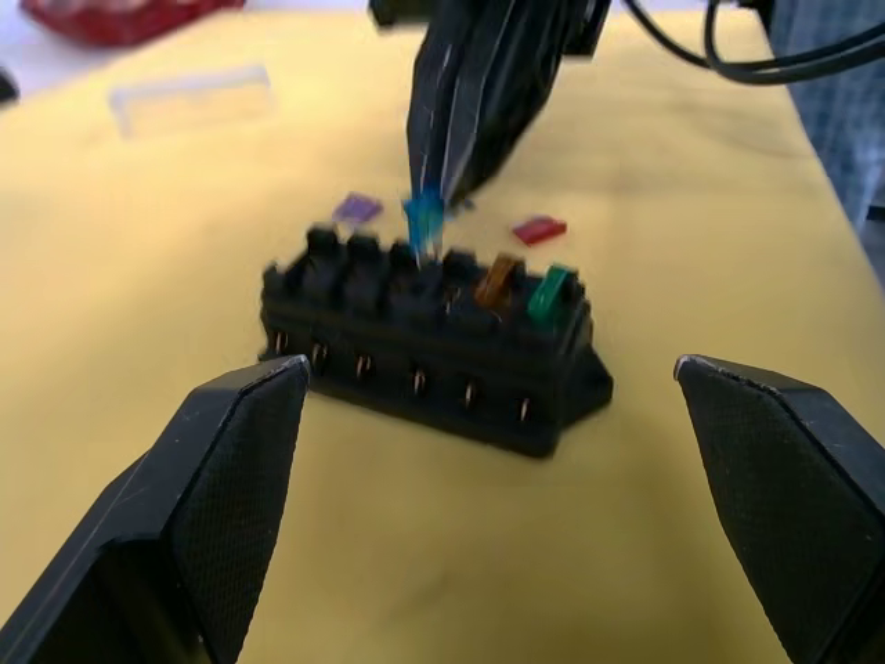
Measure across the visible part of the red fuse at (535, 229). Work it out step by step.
True size: about 2.1 cm
Endpoints: (516, 236), (561, 221)
Size in pixels = sqrt((561 - 516)^2 + (236 - 221)^2) = 47 px
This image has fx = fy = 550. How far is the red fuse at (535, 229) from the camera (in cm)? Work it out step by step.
Depth = focal length * true size / size in pixels = 550 * 2.1 / 47 = 24.6 cm
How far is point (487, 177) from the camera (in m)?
0.146
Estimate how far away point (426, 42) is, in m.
0.151
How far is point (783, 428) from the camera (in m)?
0.072
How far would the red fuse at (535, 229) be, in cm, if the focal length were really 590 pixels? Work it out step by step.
Depth = focal length * true size / size in pixels = 590 * 2.1 / 47 = 26.4 cm
